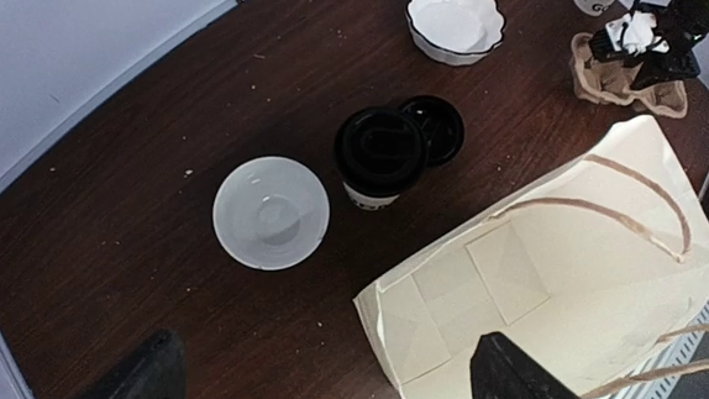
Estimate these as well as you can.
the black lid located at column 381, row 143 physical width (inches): 3.3
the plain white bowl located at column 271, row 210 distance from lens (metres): 0.454
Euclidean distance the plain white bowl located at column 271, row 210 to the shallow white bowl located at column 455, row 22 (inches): 14.4
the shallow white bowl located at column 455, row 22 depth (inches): 22.1
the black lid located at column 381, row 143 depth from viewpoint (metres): 0.371
